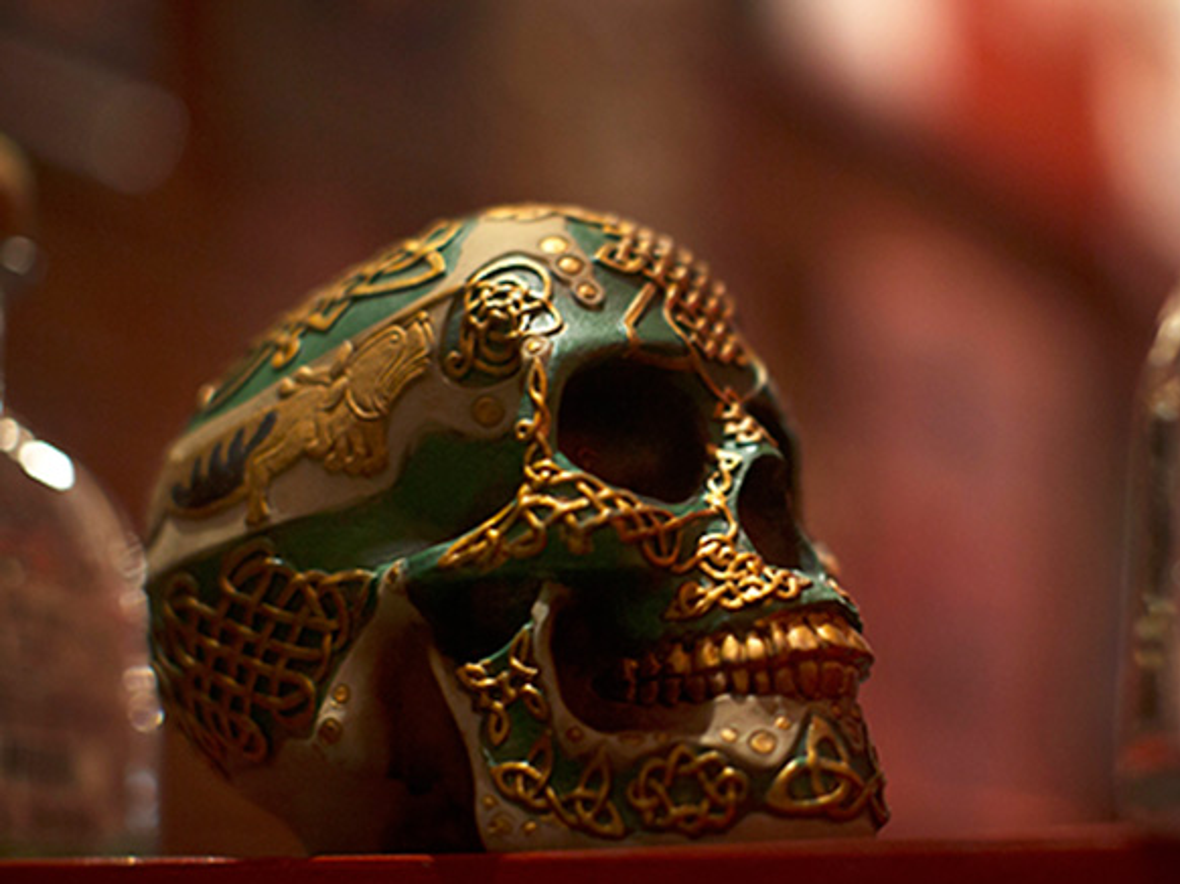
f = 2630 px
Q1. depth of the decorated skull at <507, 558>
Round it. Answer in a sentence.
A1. The decorated skull at <507, 558> sits about 0.51 metres away.

